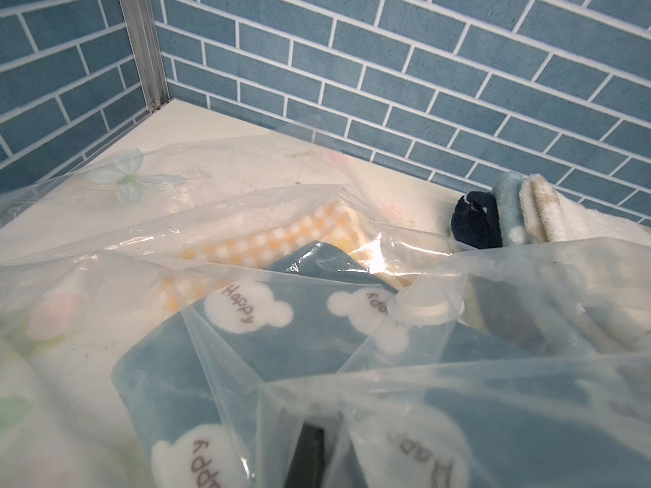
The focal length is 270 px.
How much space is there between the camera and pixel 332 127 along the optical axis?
1.722ft

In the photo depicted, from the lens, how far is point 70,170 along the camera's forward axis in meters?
0.408

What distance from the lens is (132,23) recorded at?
1.449ft

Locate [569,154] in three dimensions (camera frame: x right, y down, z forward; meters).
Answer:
(0.414, -0.141, 0.476)

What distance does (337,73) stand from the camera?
1.525 feet

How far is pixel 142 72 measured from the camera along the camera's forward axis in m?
0.490

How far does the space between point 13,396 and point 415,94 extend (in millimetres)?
572

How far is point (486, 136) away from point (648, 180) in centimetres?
28.3

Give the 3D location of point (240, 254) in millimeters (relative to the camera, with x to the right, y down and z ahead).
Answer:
(-91, 12, 291)

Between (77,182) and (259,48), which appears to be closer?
(77,182)

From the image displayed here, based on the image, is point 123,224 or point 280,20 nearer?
point 123,224

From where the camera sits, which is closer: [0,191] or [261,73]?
[0,191]

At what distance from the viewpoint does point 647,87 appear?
40.2cm

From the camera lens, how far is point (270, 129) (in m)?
0.505

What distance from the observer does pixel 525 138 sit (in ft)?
1.552

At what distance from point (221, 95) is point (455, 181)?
18.62 inches

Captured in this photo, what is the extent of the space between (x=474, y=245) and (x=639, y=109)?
1.060 ft

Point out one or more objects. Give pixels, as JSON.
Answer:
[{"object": "blue blanket", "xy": [279, 337]}]
